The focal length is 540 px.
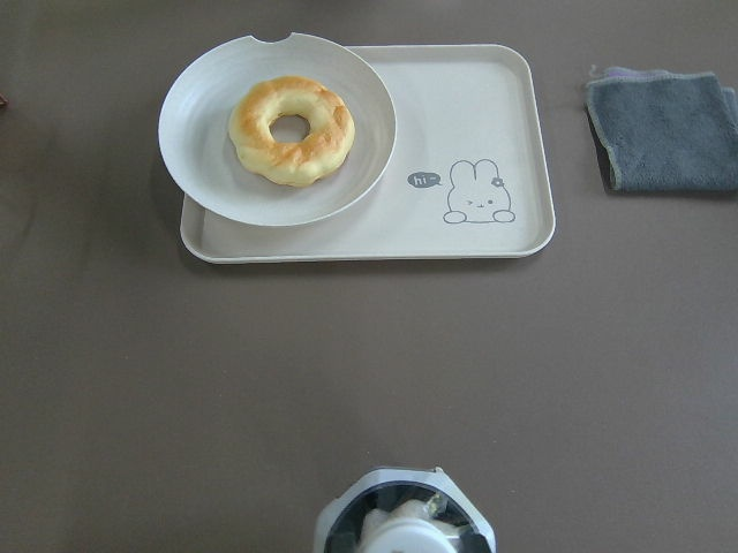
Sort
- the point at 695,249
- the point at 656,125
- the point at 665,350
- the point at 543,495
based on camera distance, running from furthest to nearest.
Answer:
the point at 656,125
the point at 695,249
the point at 665,350
the point at 543,495

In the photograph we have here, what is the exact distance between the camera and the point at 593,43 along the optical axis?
1.719ft

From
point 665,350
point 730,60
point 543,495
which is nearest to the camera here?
point 543,495

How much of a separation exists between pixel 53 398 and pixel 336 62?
0.365m

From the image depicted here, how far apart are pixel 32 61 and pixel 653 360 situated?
2.044 ft

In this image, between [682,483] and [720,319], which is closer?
[682,483]

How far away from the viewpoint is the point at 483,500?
0.369 m

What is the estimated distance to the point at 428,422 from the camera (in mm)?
389

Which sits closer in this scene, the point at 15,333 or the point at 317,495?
the point at 317,495

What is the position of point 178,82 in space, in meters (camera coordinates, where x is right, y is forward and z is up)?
(-0.164, 0.459, 0.169)

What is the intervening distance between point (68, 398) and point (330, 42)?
36.9 cm

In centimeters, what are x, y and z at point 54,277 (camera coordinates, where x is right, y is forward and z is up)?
(-25.7, 43.6, 0.2)

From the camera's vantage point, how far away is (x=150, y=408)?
1.297 ft

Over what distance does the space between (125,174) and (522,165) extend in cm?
35.0

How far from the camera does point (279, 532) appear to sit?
1.190 feet

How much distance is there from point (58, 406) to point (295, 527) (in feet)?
0.650

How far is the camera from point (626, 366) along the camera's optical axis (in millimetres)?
403

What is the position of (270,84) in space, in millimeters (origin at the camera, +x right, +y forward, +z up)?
(-85, 460, 167)

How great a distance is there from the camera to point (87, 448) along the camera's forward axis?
1.263ft

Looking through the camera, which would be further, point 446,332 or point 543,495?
point 446,332

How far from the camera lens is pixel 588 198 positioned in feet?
1.504

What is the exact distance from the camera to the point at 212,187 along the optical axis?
1.473ft

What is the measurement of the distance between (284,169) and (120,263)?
0.509 feet
